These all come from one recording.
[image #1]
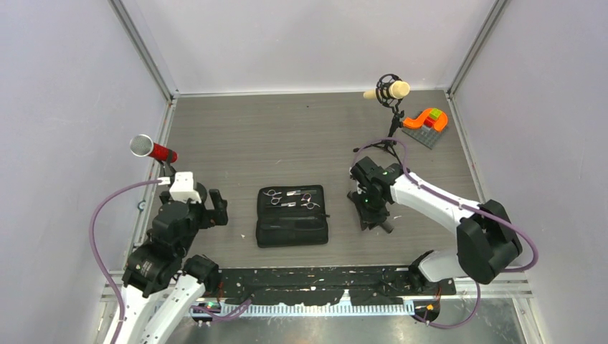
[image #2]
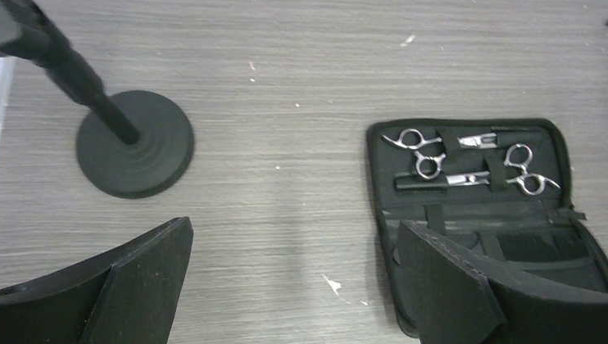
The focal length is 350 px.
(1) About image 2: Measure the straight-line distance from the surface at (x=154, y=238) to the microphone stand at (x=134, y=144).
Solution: 25.0 centimeters.
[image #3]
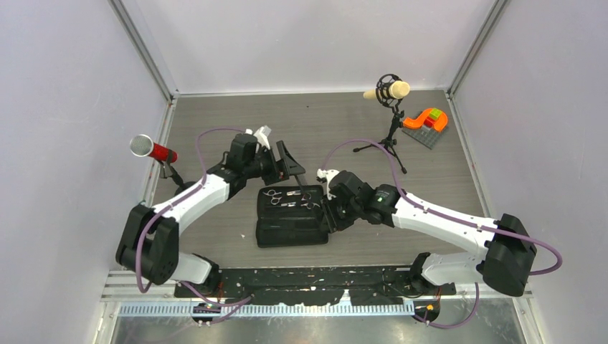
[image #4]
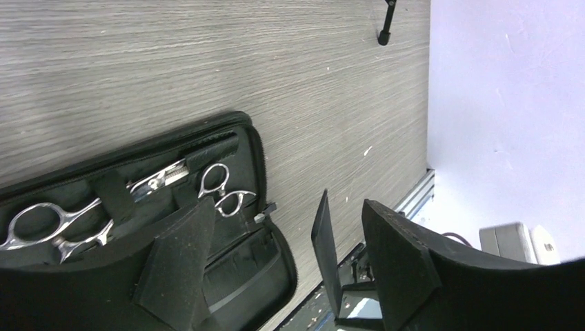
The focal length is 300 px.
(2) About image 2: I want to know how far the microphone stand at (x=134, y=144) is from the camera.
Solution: 33.2 centimeters.
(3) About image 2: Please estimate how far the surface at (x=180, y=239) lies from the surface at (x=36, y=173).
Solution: 28.8 centimeters.
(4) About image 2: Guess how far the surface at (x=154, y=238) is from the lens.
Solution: 11.3 centimeters.
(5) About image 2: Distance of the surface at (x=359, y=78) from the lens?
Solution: 39.9 centimeters.
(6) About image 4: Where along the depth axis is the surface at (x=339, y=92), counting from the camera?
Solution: 39.8 centimeters.
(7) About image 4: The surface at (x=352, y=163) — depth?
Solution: 45.3 centimeters.
